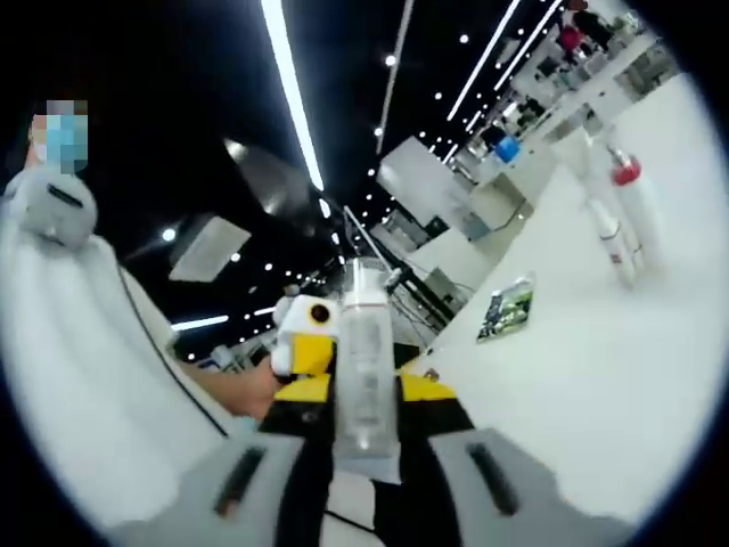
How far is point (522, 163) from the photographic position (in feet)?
6.76

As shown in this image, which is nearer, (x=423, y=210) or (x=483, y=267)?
(x=483, y=267)

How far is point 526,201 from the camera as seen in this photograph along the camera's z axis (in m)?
3.09

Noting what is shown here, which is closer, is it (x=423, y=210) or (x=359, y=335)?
(x=359, y=335)

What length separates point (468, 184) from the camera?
3.55m

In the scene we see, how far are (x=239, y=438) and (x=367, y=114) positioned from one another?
397.3 centimetres

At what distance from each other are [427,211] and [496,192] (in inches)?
62.65

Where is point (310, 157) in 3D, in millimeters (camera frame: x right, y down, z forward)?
(-707, -1430, 2731)

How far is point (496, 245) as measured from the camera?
2.98 metres

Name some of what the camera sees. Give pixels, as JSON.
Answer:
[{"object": "white table", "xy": [592, 365]}]

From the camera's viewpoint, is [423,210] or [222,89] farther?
[423,210]

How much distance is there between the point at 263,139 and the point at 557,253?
2787mm

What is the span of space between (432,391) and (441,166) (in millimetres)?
5078

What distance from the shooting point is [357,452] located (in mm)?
78

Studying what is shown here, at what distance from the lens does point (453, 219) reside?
4339 millimetres

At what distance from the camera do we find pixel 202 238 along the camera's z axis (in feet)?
7.00

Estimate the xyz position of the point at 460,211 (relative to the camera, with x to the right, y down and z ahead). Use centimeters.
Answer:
(171.6, -107.3, 400.0)

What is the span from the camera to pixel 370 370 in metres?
0.10
